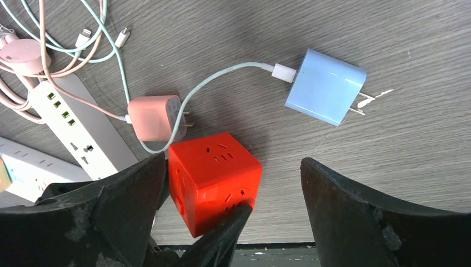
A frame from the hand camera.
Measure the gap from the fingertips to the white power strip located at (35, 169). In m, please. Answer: 0.313 m
